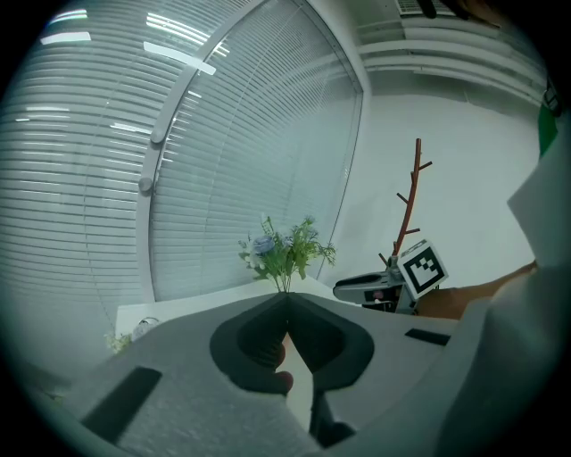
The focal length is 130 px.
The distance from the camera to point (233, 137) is 34 centimeters.
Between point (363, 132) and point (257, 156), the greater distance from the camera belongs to point (363, 132).
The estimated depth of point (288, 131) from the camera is 47 centimeters.
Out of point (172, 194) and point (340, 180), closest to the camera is point (172, 194).
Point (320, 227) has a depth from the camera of 87 centimeters.
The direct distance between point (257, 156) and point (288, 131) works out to 18 centimeters.
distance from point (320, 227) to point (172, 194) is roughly 79 centimeters
